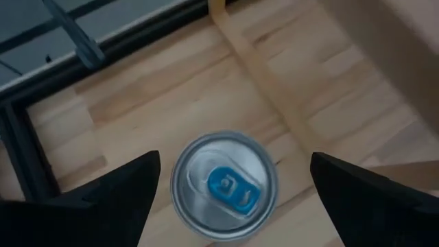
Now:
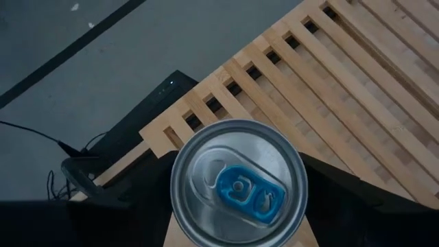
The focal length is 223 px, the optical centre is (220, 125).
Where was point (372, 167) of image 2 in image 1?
out of view
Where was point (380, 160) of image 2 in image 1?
out of view
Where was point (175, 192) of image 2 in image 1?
on the gripper
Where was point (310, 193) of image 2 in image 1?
on the gripper
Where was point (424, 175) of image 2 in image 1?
out of view
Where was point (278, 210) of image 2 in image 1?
moved
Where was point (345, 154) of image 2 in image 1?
out of view
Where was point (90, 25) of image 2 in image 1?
out of view
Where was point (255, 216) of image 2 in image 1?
moved
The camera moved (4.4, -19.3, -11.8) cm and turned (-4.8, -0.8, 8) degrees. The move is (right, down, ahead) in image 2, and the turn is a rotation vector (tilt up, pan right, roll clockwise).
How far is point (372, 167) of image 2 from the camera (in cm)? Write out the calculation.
Match in image 1: out of view, so can't triangulate
Depth by eye ≈ 21.0 cm
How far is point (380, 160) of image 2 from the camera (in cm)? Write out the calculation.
Match in image 1: out of view, so can't triangulate
Depth by eye ≈ 20.9 cm
